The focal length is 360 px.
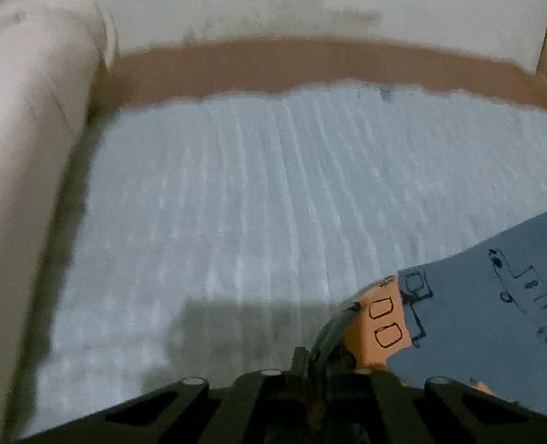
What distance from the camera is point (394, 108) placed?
1.488 ft

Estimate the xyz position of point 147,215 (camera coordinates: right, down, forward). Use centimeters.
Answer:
(-10.9, -0.8, 29.8)

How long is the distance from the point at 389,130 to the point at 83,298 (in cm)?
36.3

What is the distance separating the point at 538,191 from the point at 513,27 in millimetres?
1275

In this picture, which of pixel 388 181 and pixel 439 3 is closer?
pixel 388 181

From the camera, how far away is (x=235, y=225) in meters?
0.282

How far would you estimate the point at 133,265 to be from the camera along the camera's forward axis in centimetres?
25.5

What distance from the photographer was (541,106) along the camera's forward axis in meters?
0.737

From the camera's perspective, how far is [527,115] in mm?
461

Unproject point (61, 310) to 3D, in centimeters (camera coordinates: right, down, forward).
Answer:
(-15.8, 5.8, 22.4)

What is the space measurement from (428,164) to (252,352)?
0.269m

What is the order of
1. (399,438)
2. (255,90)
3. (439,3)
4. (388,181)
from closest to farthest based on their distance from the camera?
1. (399,438)
2. (388,181)
3. (255,90)
4. (439,3)

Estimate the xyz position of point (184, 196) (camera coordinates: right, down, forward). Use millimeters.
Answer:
(-80, -24, 314)

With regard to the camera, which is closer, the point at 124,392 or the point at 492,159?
the point at 124,392

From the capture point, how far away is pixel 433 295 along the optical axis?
0.204 metres

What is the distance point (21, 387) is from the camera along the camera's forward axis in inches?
6.84

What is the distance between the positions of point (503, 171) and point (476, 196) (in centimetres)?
8.1

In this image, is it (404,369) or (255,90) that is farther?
(255,90)

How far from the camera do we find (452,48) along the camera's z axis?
1168 millimetres

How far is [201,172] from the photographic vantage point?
0.341m

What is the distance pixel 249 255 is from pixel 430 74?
2.682ft

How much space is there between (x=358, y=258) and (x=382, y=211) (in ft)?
0.200

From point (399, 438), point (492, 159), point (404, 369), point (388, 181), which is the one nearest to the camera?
point (399, 438)
